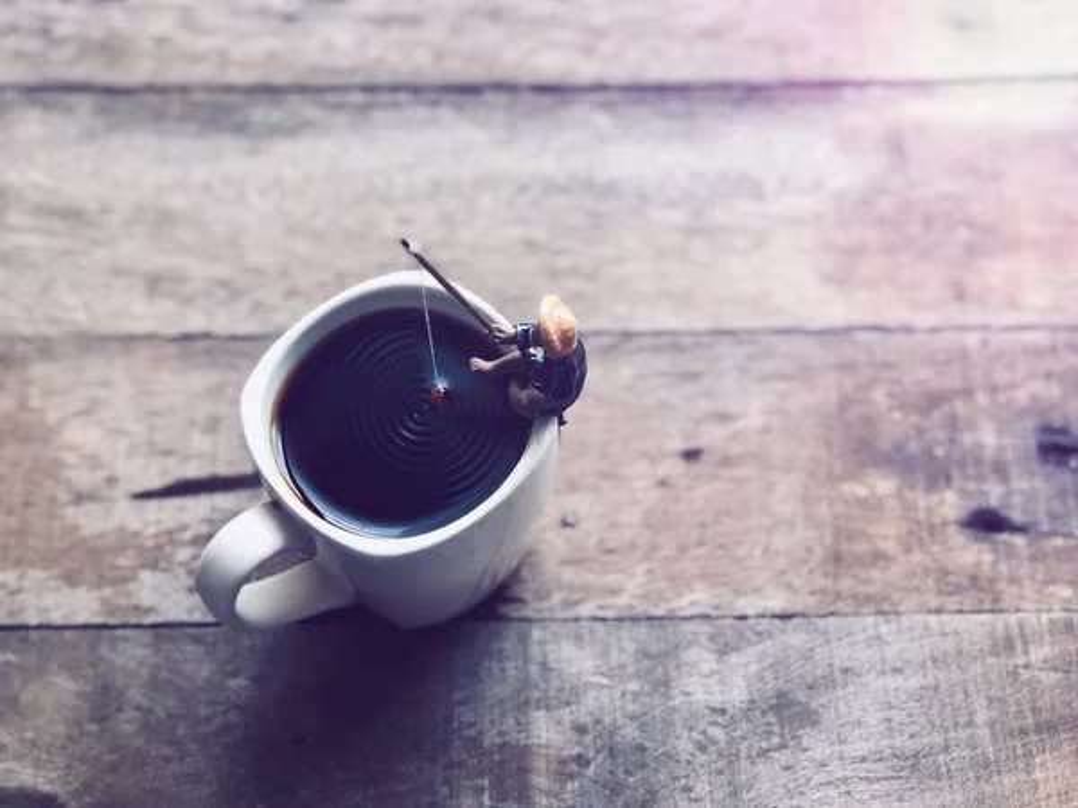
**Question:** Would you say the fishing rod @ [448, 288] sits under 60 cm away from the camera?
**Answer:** yep

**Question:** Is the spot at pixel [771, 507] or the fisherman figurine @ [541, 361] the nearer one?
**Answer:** the fisherman figurine @ [541, 361]

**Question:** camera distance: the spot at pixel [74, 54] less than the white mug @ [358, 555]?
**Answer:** nope

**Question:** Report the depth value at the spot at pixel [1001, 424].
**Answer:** 59.4 cm

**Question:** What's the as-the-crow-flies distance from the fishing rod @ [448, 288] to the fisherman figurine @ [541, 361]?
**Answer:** 3.0 cm

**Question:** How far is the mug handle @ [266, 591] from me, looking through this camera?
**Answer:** 53.3 cm

